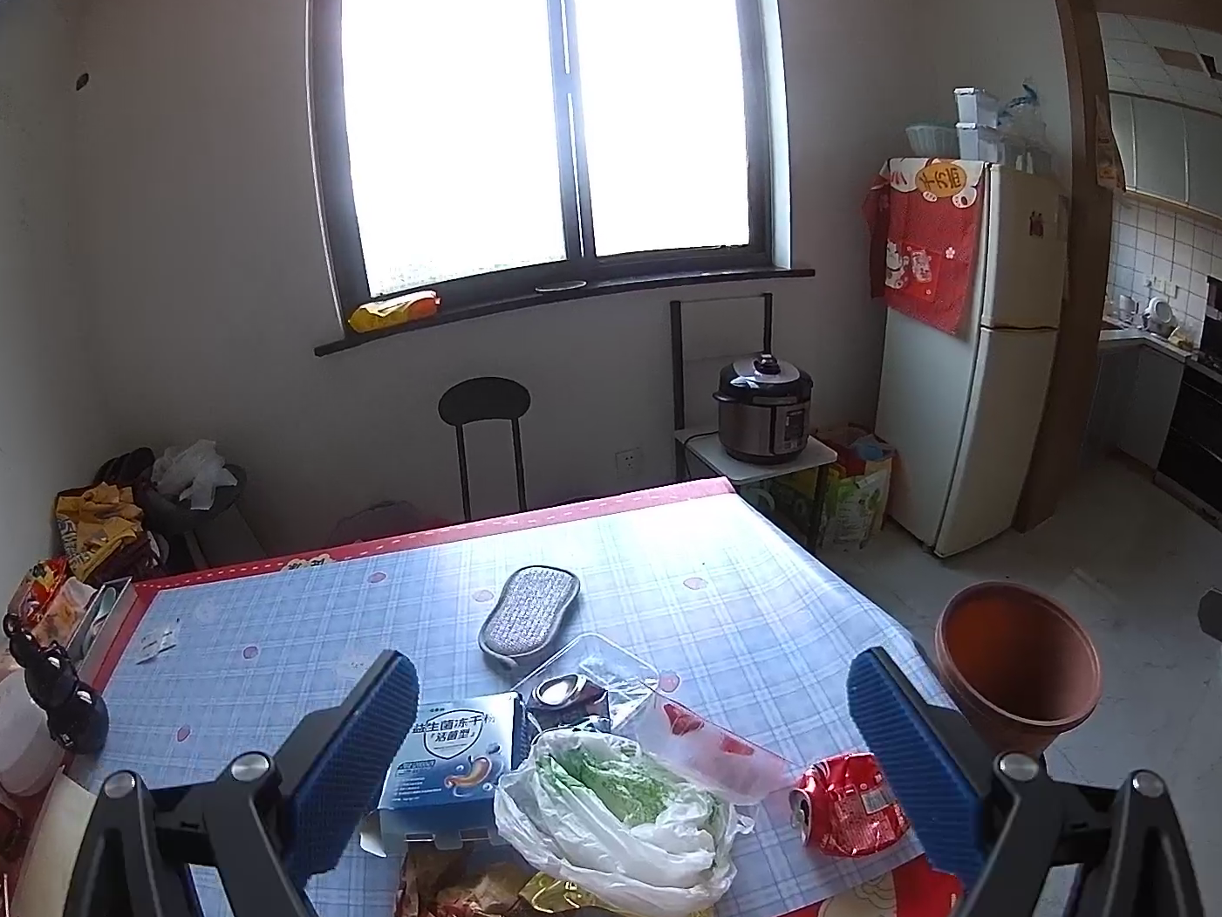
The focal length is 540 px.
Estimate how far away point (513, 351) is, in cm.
145.7
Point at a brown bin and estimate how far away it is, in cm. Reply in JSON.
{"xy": [1019, 665], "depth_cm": 63.1}
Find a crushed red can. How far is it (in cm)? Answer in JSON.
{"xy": [844, 807], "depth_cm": 35.9}
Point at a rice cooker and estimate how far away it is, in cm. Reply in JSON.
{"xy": [762, 397], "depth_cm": 139.7}
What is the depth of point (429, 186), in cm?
125.6
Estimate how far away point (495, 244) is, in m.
1.425
